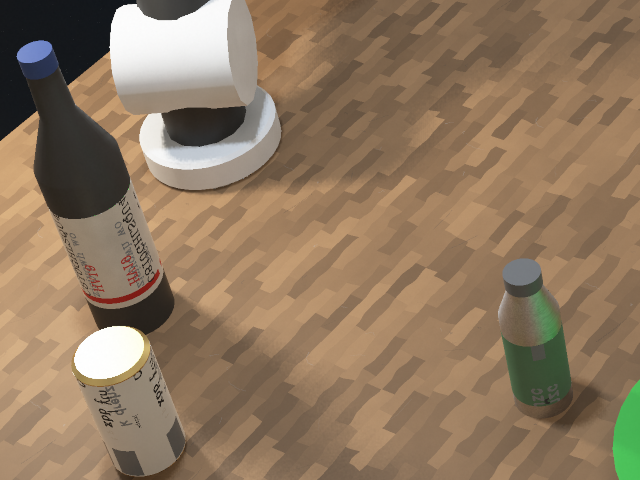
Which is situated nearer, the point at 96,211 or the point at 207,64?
the point at 96,211

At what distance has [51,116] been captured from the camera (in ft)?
4.732

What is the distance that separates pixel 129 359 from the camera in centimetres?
139.0

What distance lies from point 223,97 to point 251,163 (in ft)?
0.280

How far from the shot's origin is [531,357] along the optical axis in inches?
53.91

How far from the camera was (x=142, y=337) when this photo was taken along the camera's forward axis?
1406mm

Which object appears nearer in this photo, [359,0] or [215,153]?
[215,153]

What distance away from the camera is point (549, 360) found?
1375mm

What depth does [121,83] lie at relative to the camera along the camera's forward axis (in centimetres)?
166.2

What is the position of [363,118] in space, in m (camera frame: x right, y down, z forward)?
(0.044, -0.123, 1.755)

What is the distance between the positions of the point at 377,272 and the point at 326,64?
1.094 feet

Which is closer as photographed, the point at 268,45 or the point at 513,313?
the point at 513,313

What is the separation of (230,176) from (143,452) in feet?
1.212

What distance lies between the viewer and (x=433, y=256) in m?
1.585

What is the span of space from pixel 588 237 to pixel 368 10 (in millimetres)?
454

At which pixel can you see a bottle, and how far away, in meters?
(94, 204), 1.481 meters

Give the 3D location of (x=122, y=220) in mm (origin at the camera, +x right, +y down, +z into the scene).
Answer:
(-171, -17, 1506)

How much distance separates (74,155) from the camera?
1.456 meters
